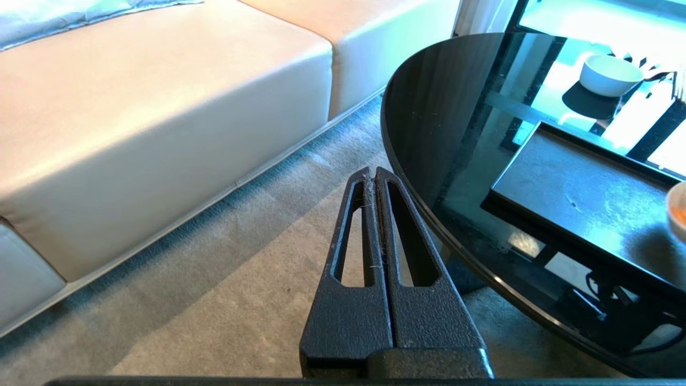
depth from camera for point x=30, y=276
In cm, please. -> 61.9 centimeters
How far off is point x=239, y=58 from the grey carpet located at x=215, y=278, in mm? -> 528 millimeters
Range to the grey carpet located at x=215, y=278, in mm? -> 879 millimeters
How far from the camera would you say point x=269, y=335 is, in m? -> 0.793 meters
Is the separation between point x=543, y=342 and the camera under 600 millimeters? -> no
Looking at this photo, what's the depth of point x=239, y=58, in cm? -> 79.4 centimeters
